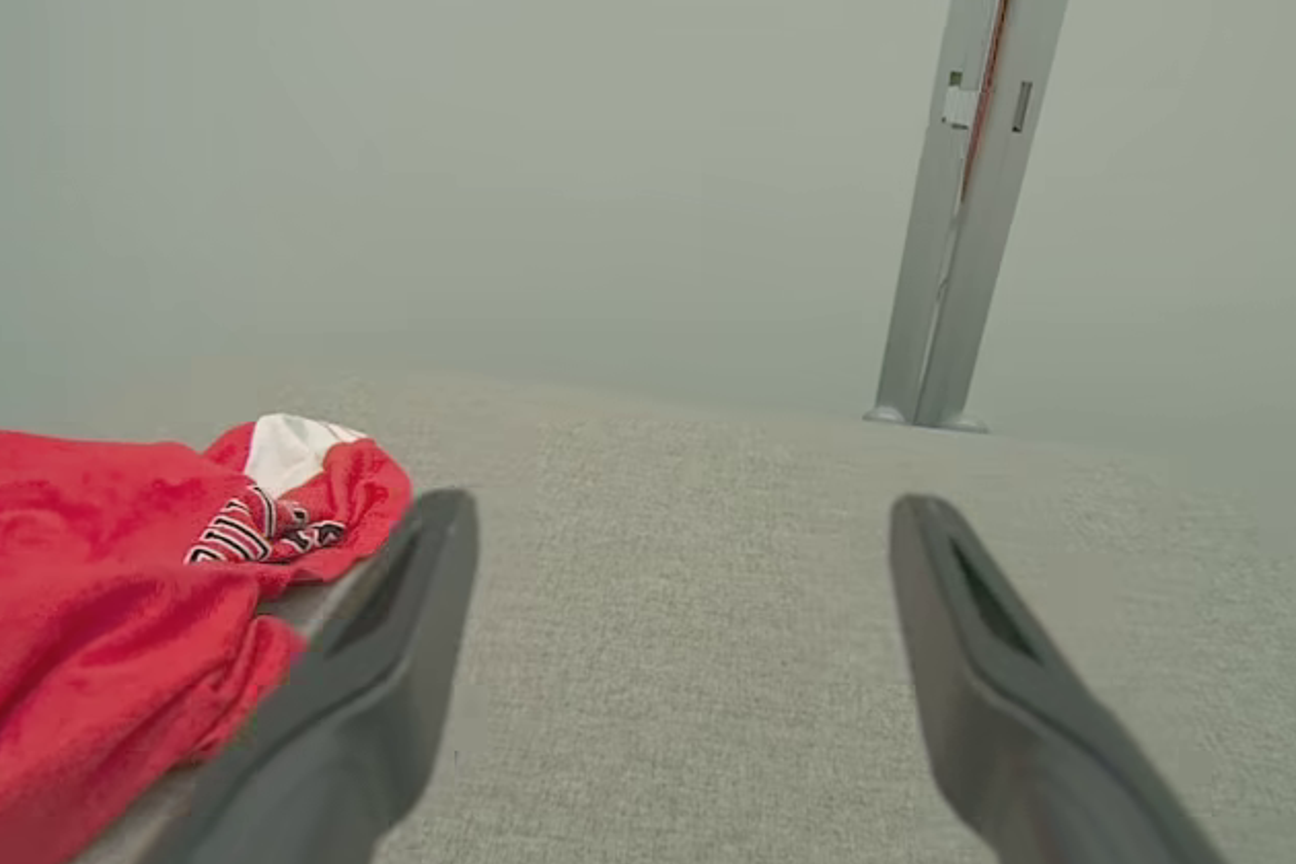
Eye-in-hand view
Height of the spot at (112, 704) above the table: 3.5 cm
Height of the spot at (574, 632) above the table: 0.0 cm
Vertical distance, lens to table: 22.0 cm
